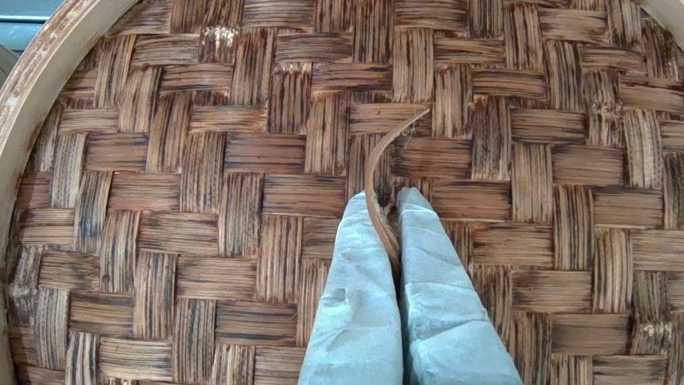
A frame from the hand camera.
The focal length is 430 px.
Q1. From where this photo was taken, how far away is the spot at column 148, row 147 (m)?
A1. About 0.137 m.

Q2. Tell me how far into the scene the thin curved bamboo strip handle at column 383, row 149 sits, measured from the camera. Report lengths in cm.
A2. About 13.1 cm.

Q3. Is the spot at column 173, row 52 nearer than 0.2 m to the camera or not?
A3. Yes.

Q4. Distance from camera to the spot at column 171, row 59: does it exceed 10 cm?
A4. Yes.

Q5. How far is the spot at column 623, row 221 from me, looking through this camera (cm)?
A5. About 12.7 cm.

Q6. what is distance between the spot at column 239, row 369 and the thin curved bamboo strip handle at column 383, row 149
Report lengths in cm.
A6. About 7.8 cm.

